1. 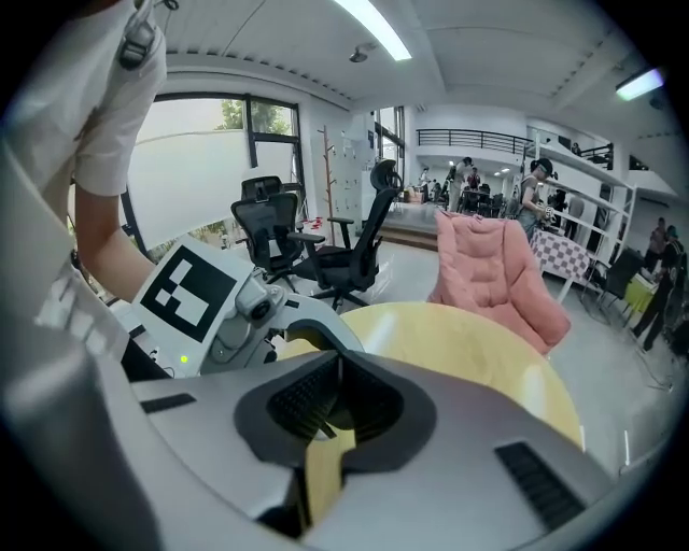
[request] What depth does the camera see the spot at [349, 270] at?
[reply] Its depth is about 1.05 metres.
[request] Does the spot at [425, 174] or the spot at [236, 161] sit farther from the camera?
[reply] The spot at [425, 174], by depth.
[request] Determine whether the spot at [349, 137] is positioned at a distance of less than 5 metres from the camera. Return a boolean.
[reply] True
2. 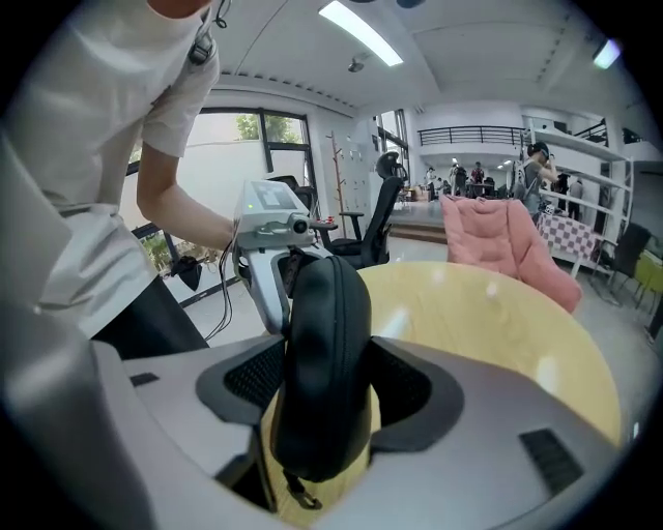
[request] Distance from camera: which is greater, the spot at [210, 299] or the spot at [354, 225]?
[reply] The spot at [210, 299] is deeper.
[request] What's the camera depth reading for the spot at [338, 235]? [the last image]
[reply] Around 2.58 metres.
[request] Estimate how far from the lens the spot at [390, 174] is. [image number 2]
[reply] Roughly 0.85 metres.
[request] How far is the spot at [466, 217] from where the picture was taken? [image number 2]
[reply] Around 0.72 metres.
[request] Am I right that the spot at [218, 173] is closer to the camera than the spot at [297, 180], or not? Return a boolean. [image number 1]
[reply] True
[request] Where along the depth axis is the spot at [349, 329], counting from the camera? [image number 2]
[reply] About 0.09 metres from the camera.
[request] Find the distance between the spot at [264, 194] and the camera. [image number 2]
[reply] About 0.18 metres from the camera.
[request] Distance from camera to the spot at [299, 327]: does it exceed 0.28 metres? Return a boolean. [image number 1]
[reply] False
